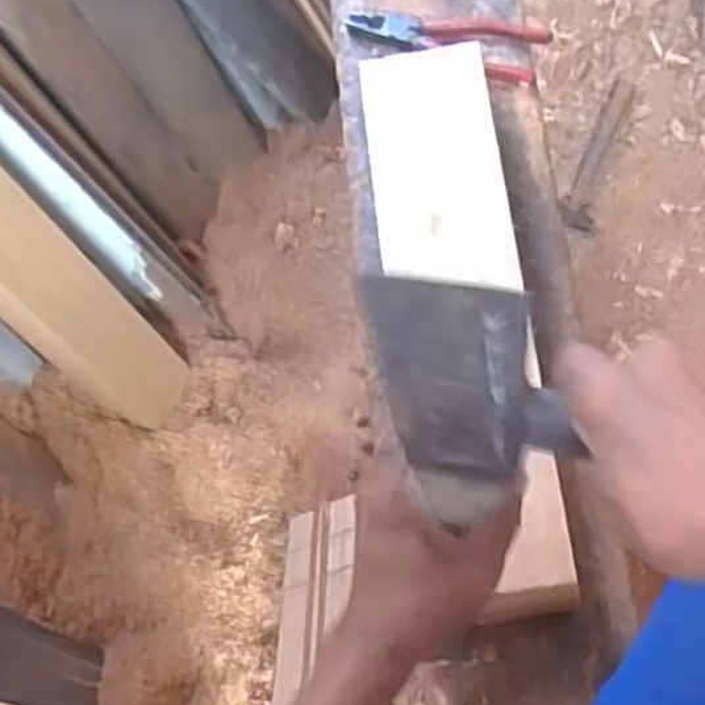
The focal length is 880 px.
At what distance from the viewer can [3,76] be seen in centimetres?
107.3

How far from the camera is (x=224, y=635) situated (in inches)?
39.28

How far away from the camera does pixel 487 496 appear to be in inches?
16.70

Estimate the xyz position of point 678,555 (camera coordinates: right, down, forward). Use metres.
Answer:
(0.122, 0.076, 0.315)

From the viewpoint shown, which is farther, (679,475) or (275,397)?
(275,397)

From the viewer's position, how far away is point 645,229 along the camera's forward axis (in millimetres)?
1396

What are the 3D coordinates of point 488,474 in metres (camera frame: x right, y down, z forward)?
(0.066, 0.059, 0.421)

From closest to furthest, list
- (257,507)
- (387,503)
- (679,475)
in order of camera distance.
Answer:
(679,475) → (387,503) → (257,507)

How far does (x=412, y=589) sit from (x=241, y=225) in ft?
3.34

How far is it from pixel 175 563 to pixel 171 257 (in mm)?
441

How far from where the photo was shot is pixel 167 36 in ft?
4.12

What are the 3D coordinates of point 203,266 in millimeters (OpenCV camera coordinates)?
(-215, -122, 1352)

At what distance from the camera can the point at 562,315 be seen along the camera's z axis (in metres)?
0.71

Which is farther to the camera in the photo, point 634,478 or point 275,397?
point 275,397

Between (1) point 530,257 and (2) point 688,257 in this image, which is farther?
(2) point 688,257

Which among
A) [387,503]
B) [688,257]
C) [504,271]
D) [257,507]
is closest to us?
[387,503]

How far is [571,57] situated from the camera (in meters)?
1.53

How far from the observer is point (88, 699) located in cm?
93.0

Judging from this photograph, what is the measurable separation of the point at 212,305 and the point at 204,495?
0.30 meters

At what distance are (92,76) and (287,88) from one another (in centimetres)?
34.8

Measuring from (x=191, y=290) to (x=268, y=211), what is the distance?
0.675 feet

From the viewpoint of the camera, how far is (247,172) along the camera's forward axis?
1419 mm

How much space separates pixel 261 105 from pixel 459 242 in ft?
2.71
